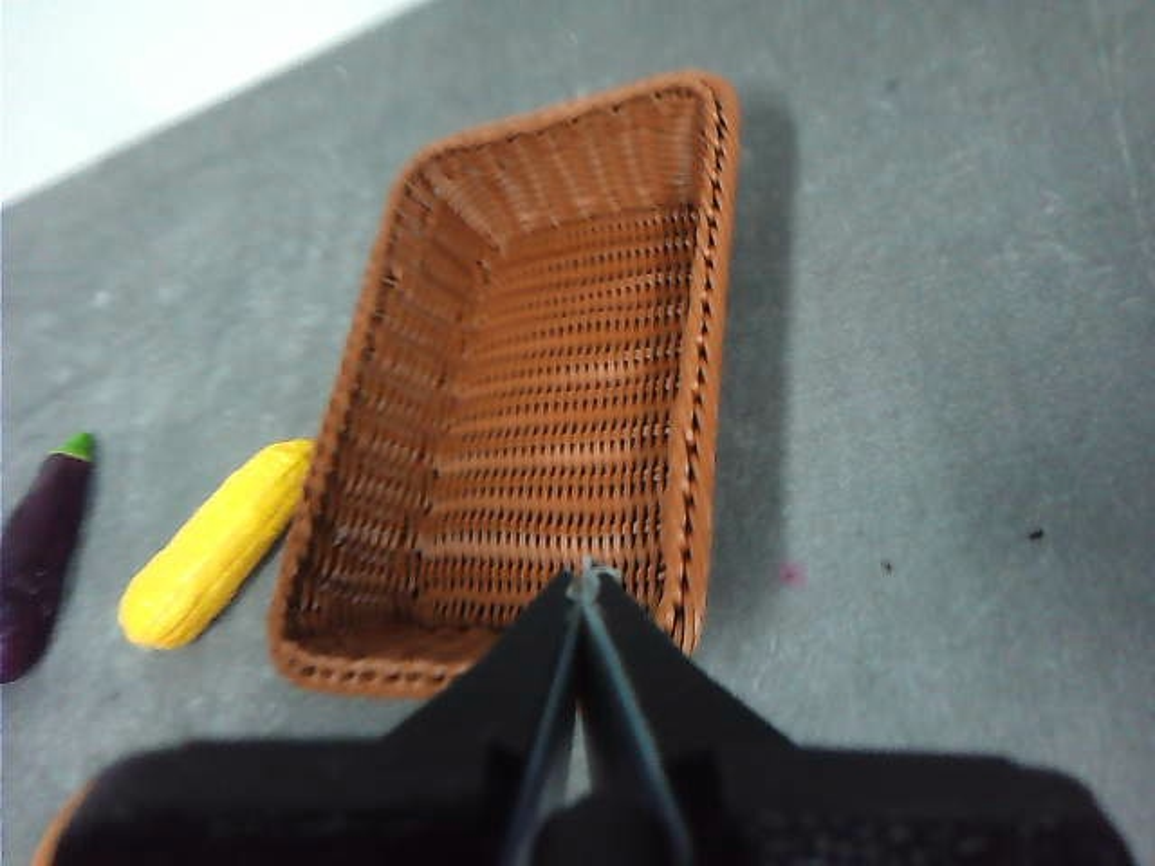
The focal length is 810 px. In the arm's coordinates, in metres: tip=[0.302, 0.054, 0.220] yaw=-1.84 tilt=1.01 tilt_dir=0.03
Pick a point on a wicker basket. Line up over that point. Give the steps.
Wicker basket: pixel (524, 414)
Going straight down, the gripper lands at: (826, 789)
Error right in the image ≈ -0.115 m
Error up in the image ≈ 0.172 m
Image right, in the arm's axes = (cos(yaw), sin(yaw)) = (cos(-1.84), sin(-1.84)) = (-0.266, -0.964)
Image up, in the arm's axes = (-sin(yaw), cos(yaw)) = (0.964, -0.266)
Move = error right · image right + error up · image up = -0.115 · (-0.266, -0.964) + 0.172 · (0.964, -0.266) = (0.196, 0.065) m
Target = tip + move = (0.302, 0.054) + (0.196, 0.065) = (0.498, 0.119) m
Distance to move = √(0.196² + 0.065²) = 0.206 m
Lined up before the move (within 0.02 m)? 0.206 ≥ 0.02, so no
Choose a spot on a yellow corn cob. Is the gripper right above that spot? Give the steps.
Yellow corn cob: pixel (186, 585)
Going straight down, the gripper lands at: (826, 789)
Error right in the image ≈ -0.299 m
Error up in the image ≈ 0.107 m
Image right, in the arm's axes = (cos(yaw), sin(yaw)) = (cos(-1.84), sin(-1.84)) = (-0.266, -0.964)
Image up, in the arm's axes = (-sin(yaw), cos(yaw)) = (0.964, -0.266)
Move = error right · image right + error up · image up = -0.299 · (-0.266, -0.964) + 0.107 · (0.964, -0.266) = (0.183, 0.260) m
Target = tip + move = (0.302, 0.054) + (0.183, 0.260) = (0.485, 0.314) m
Distance to move = √(0.183² + 0.260²) = 0.318 m
Lined up (within 0.02 m)? 0.318 ≥ 0.02, so no
